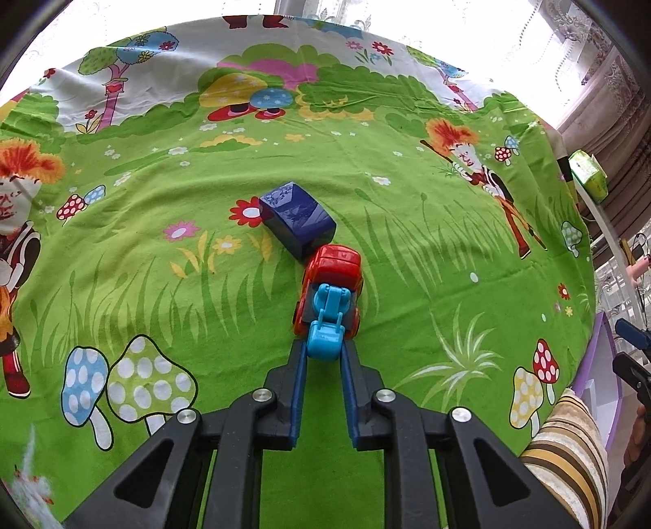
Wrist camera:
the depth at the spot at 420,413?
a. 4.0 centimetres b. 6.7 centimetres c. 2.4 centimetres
b.
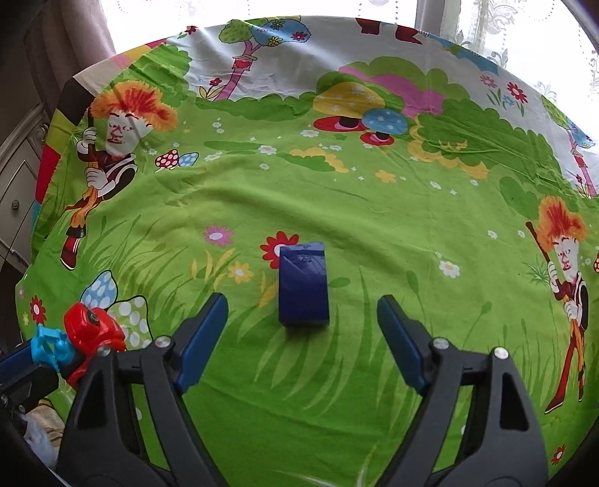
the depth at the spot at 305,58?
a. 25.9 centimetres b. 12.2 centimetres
a.
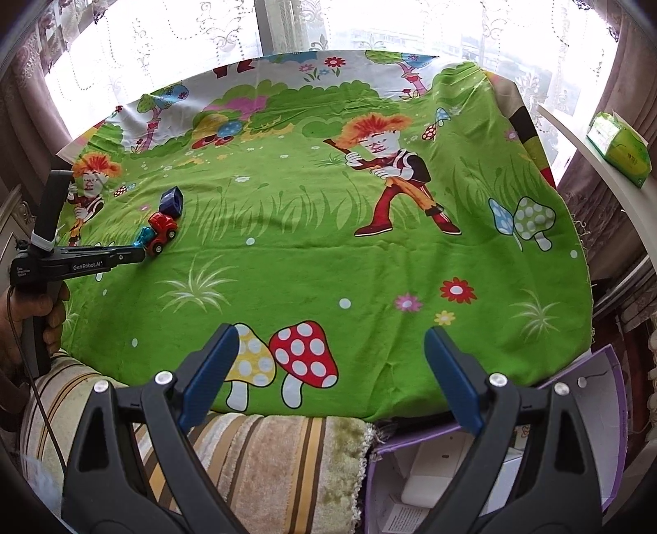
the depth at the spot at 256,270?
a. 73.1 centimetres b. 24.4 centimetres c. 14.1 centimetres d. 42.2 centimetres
b.
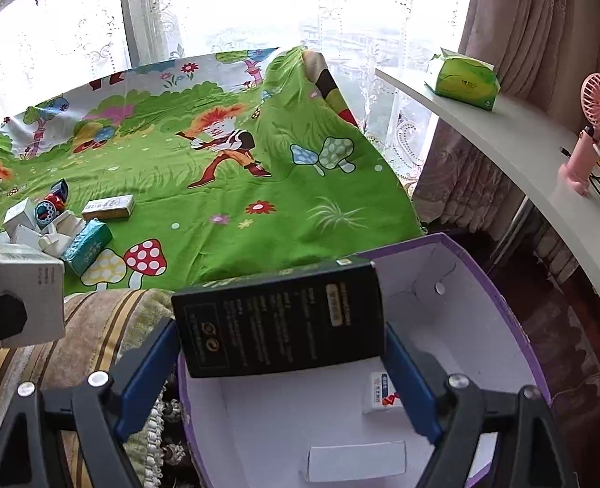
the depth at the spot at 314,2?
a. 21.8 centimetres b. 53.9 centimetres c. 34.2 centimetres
b.
